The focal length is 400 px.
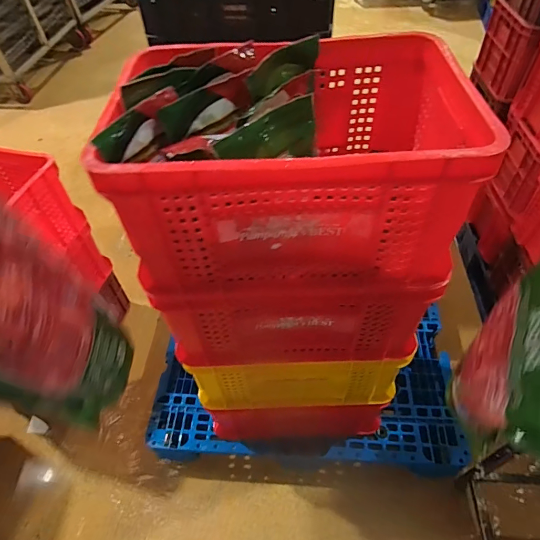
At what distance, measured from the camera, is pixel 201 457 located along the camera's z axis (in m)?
1.333

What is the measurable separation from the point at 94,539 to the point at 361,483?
832mm

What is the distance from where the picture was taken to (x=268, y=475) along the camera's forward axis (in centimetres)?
127.9

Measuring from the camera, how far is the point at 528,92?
1.373 meters

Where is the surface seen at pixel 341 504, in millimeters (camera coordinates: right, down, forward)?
(223, 732, 1241)

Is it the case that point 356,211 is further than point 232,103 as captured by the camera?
No

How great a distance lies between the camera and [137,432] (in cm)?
151.5

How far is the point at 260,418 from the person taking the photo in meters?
1.142

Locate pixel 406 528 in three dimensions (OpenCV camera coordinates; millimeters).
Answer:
(401, 760, 1168)

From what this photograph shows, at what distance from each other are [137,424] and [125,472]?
0.215 meters

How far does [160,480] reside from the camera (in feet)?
4.289

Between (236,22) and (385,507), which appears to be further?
(385,507)

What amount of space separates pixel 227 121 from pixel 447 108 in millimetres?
332

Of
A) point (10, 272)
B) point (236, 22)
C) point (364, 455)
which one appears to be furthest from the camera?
point (364, 455)

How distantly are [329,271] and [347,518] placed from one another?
968mm

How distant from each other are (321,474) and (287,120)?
1151 millimetres

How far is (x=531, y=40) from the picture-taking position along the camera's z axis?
1320 millimetres

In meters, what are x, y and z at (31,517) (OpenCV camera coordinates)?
(-0.742, 0.768, 1.233)

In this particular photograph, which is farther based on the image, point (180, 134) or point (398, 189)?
point (180, 134)

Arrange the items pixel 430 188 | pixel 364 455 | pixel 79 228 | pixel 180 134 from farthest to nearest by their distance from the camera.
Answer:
1. pixel 79 228
2. pixel 364 455
3. pixel 180 134
4. pixel 430 188

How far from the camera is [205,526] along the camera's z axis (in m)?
1.217

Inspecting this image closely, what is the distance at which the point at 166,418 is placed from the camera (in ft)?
4.179

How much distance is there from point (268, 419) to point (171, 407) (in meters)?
0.345
